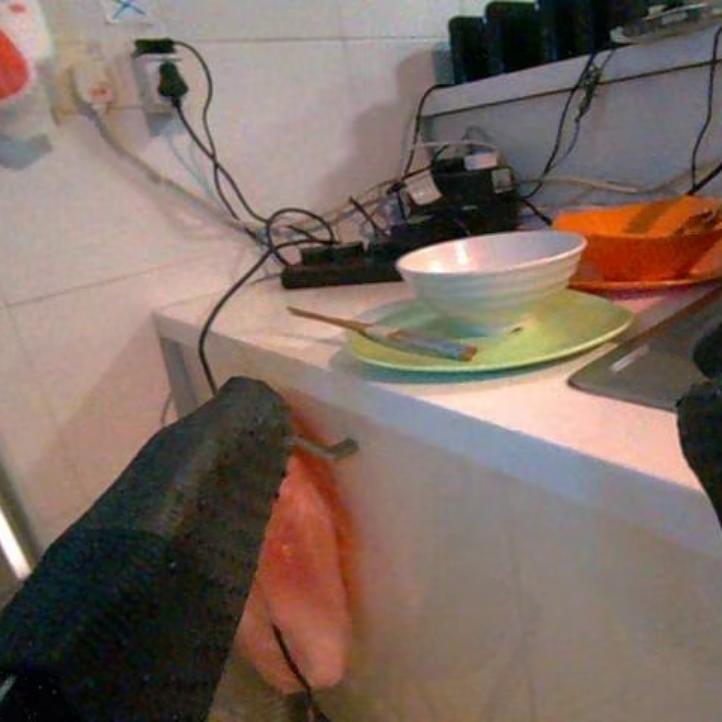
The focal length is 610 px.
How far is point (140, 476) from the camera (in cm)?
7.1
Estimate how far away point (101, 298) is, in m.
0.800
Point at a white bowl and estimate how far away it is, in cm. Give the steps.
Position in the image: (486, 282)
Edge pixels: (416, 294), (571, 274)
Size in the image = √((571 - 416)² + (294 - 274)²) = 156 px
Physical size ≈ 12.4 cm
Distance from the camera = focal length · physical size / size in the image = 610 · 12.4 / 156 = 48.5 cm
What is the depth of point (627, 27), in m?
0.701
